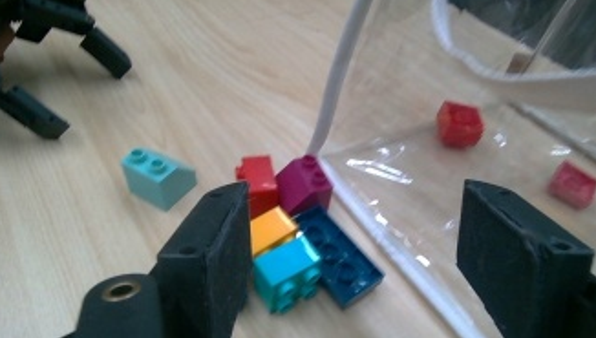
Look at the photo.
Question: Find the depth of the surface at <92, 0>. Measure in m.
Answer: 0.47 meters

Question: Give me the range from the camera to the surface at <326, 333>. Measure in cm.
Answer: 21 centimeters

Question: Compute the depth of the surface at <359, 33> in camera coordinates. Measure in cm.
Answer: 23 centimeters

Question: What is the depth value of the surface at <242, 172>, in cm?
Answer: 26 centimeters

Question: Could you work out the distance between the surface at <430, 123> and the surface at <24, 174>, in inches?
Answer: 13 inches

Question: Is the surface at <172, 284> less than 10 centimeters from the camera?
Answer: Yes

